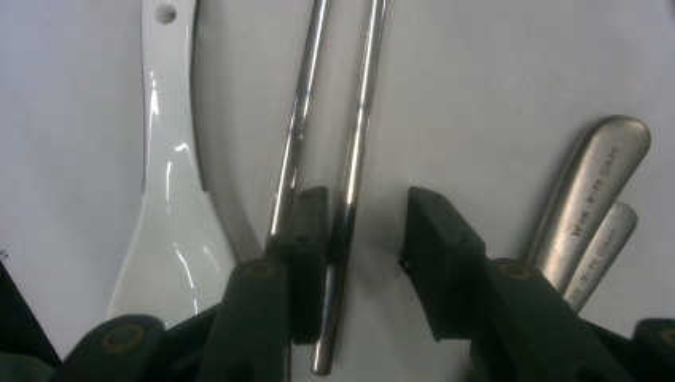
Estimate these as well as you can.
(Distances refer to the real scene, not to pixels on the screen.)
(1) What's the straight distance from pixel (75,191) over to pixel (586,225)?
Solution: Roughly 6.3 in
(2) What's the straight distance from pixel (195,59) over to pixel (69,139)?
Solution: Roughly 1.9 in
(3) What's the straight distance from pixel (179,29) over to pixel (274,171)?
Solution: Roughly 1.9 in
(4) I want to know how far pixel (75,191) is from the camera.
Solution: Roughly 4.4 in
